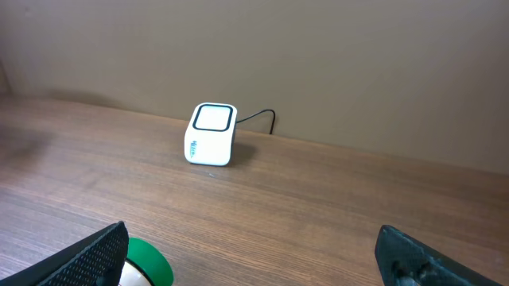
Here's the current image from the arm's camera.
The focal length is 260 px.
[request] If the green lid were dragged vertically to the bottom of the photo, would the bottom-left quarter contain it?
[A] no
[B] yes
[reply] B
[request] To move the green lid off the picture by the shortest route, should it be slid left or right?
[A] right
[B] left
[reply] B
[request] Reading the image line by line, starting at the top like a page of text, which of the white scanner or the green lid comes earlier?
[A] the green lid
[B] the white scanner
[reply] B
